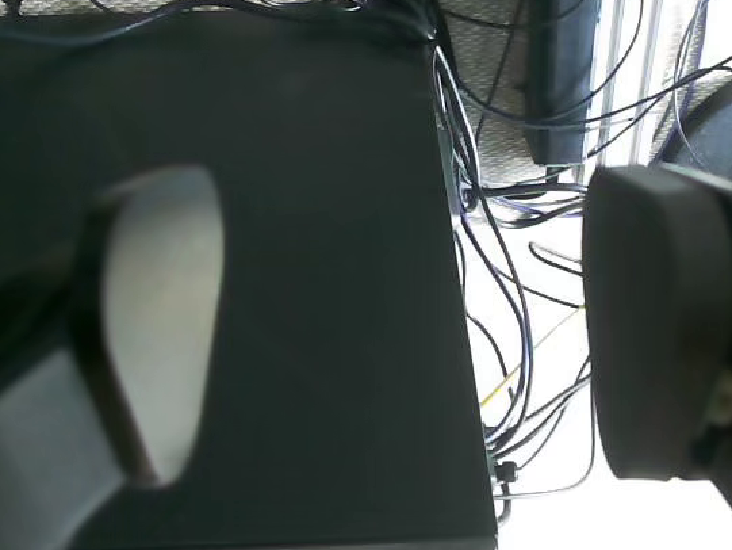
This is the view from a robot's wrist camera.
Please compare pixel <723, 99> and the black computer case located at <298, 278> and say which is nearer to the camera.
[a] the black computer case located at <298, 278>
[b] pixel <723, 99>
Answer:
a
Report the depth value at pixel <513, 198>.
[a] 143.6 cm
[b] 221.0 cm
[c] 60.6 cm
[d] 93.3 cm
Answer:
c
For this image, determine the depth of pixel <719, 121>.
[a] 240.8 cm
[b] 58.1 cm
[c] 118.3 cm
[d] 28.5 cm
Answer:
b
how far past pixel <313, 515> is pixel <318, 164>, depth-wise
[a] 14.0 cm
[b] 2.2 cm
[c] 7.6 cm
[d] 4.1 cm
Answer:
a
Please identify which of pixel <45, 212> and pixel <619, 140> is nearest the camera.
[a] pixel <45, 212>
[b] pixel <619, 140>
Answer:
a
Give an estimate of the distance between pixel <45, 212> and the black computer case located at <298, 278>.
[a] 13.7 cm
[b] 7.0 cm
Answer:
a
